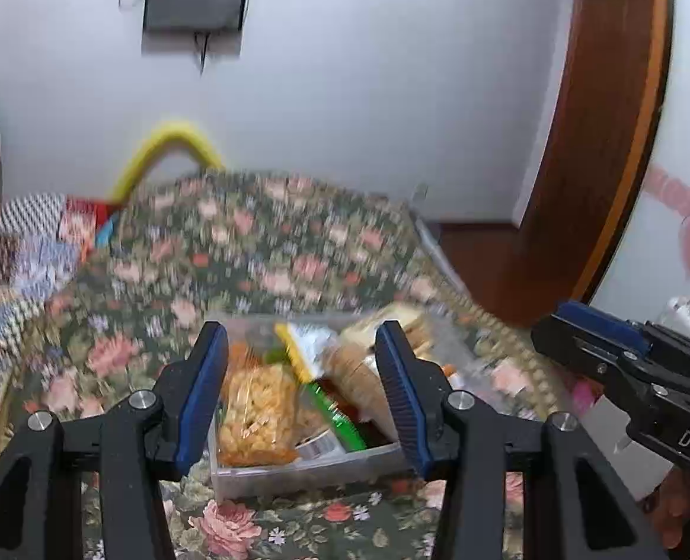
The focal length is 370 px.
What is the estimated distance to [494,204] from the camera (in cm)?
221.0

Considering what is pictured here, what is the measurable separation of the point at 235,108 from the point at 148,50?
453 millimetres

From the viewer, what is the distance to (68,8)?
2.616ft

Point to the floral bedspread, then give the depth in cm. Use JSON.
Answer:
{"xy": [243, 239], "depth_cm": 62.7}

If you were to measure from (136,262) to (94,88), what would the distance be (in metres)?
1.109

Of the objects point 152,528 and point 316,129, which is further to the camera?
point 316,129

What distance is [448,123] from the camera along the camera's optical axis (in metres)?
1.732

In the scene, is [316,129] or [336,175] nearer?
[316,129]

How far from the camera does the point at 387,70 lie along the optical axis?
1.459 metres

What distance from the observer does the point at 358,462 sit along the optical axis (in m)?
0.249

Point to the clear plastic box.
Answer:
(303, 477)

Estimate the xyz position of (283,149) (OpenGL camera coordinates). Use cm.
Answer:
(-26.8, 57.9, -153.2)

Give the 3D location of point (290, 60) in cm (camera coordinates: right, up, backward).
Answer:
(-21.0, 90.4, -129.5)

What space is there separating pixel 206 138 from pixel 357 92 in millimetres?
703

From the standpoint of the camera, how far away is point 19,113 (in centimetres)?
94.2

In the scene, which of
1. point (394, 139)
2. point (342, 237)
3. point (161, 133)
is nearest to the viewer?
point (342, 237)

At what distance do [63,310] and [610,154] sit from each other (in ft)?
7.211

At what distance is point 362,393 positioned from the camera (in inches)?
10.54

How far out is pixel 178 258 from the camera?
0.525 metres
